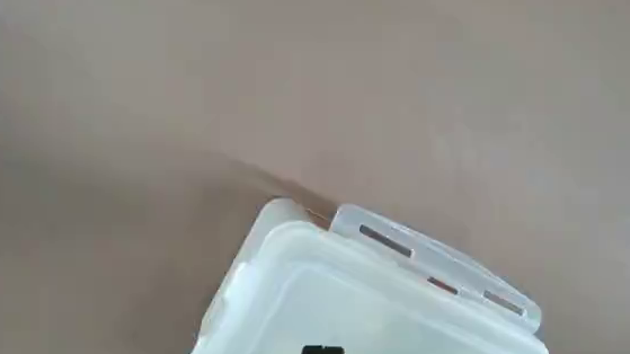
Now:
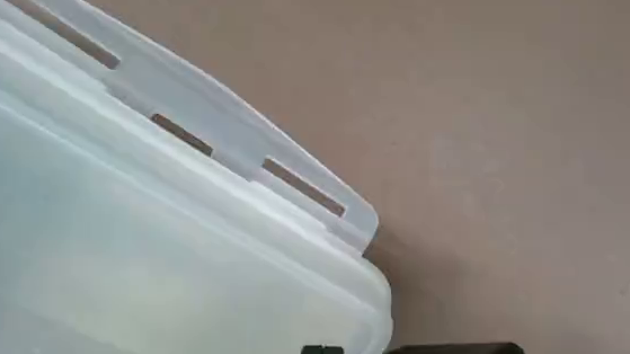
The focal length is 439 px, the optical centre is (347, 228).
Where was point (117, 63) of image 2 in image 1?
[411, 253]
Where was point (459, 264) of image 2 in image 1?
[550, 303]
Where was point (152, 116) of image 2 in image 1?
[428, 279]
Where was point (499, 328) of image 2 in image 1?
[578, 344]
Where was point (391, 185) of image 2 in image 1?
[505, 256]
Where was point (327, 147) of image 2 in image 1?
[463, 236]
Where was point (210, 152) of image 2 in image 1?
[456, 292]
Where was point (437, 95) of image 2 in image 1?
[536, 191]
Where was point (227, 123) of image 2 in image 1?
[464, 275]
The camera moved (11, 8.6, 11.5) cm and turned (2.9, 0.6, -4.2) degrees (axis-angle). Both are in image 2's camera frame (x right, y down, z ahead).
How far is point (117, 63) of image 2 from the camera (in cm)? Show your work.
In image 1: (411, 253)
Lens distortion: small
Corrected for the turn = (411, 253) rotated by (-2.9, -0.6, 4.2) degrees = (404, 280)
Shift in x = 404 - 117 = 287 px
Pixels from centre = 404 - 347 = 57 px
Depth = (focal length * move right - pixels from centre * move ahead) / shift = (439 * 11 - 57 * 11.5) / 287 = (4829 - 655.5) / 287 = 4173.5 / 287 = 14.5 cm
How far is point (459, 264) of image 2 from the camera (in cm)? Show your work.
In image 1: (550, 303)
Lens distortion: small
Corrected for the turn = (550, 303) rotated by (-2.9, -0.6, 4.2) degrees = (540, 340)
Shift in x = 540 - 459 = 81 px
Pixels from centre = 540 - 347 = 193 px
Depth = (focal length * move right - pixels from centre * move ahead) / shift = (439 * 11 - 193 * 11.5) / 81 = (4829 - 2219.5) / 81 = 2609.5 / 81 = 32.2 cm
